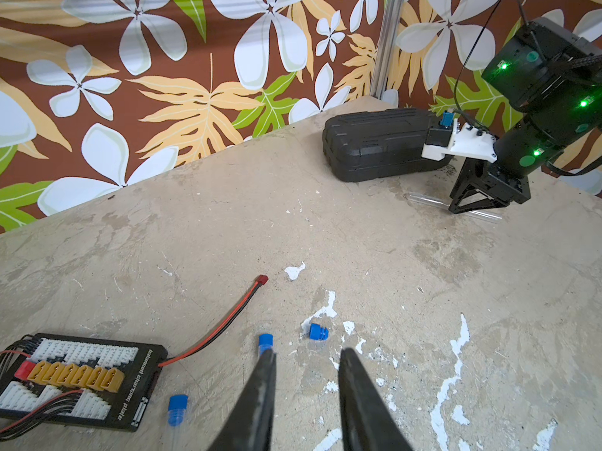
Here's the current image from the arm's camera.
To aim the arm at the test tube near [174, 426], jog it 0.120 m to the left and 0.175 m down.
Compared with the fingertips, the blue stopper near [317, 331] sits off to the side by 0.011 m to the right.
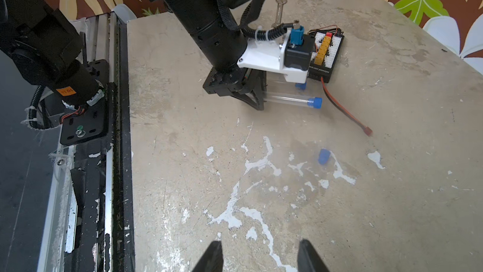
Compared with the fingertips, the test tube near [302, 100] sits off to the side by 0.072 m to the right.
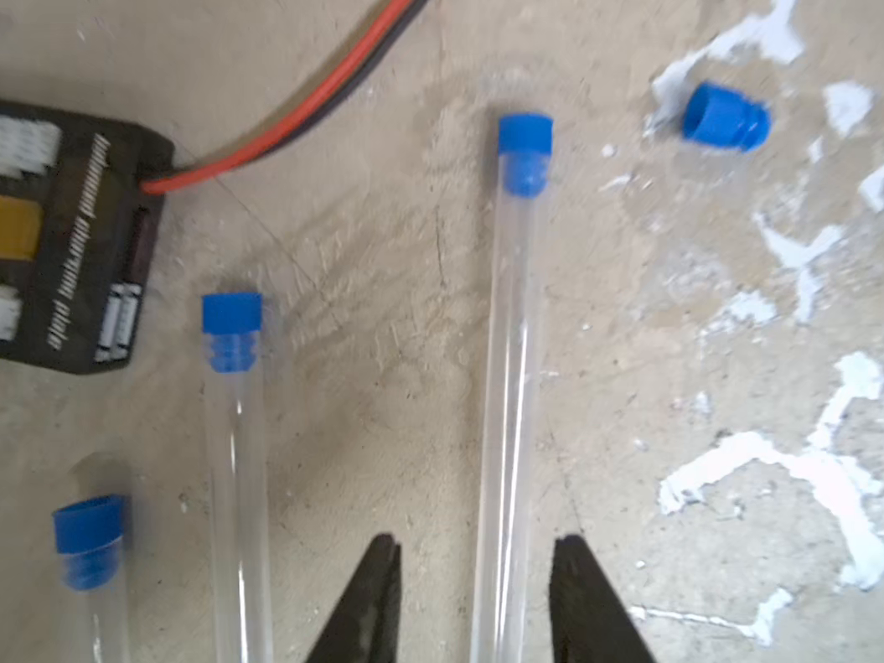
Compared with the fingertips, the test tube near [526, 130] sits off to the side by 0.014 m to the right.
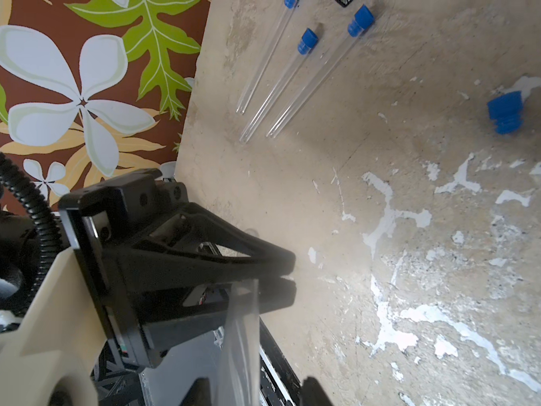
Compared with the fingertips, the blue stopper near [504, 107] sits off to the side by 0.153 m to the right.
